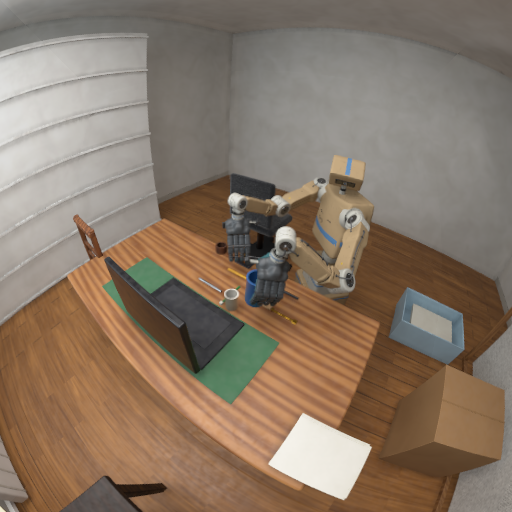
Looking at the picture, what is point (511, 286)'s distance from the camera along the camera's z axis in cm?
196.9

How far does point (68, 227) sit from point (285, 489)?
9.830ft

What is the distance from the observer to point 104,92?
1.665 metres

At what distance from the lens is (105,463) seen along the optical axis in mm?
875

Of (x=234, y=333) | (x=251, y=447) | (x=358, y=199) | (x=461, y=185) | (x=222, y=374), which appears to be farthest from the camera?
(x=461, y=185)

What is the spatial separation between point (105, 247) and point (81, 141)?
51.89 inches

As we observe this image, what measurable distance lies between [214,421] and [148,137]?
2892 mm

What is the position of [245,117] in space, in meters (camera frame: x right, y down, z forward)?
(-0.196, -2.583, 3.889)

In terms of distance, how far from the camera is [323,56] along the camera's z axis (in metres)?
2.559

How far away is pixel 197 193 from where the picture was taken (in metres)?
3.977

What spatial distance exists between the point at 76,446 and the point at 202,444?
0.931 metres

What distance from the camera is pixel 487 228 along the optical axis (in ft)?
7.638

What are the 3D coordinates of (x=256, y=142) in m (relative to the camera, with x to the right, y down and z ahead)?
(0.009, -2.113, 4.056)

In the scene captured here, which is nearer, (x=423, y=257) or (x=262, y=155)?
(x=423, y=257)

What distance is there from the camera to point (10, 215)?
1.347 m

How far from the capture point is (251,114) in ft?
12.436

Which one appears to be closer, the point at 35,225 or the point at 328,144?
the point at 35,225

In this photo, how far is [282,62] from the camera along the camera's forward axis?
2.938 metres

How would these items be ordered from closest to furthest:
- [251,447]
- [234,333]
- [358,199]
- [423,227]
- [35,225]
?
[251,447] < [234,333] < [358,199] < [35,225] < [423,227]

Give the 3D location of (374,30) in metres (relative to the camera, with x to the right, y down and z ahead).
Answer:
(1.616, -3.075, 1.866)

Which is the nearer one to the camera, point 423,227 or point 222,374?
point 222,374

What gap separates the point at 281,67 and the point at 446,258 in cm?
406.8

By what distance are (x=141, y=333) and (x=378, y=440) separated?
165.9 cm
